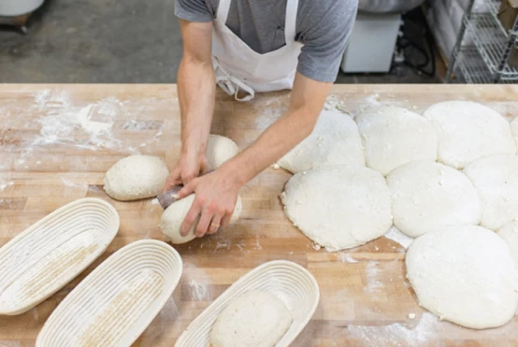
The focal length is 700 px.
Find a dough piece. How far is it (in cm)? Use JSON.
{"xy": [338, 206], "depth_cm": 153.6}
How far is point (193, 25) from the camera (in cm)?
153.1
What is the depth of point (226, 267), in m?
1.466
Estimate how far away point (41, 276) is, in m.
1.423
